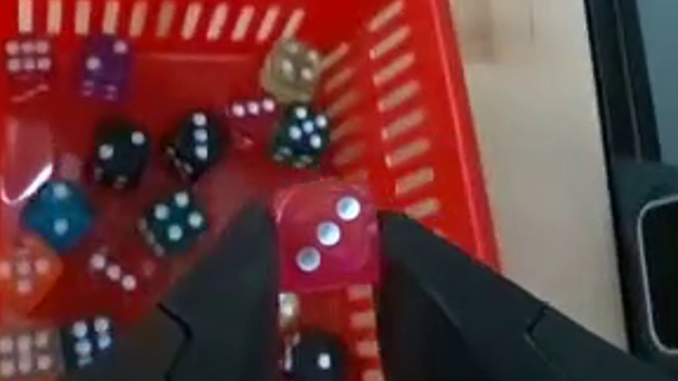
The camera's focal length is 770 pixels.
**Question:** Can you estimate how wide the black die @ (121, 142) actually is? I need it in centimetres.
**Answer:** Around 1.4 cm across.

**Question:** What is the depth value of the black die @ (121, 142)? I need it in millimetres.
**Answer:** The depth is 188 mm.

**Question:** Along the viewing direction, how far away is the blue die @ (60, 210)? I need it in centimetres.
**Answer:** Roughly 17.8 cm from the viewpoint.

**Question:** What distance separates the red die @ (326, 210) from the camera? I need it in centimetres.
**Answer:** The depth is 10.1 cm.

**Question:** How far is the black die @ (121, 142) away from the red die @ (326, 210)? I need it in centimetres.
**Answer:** 9.6 cm or so.

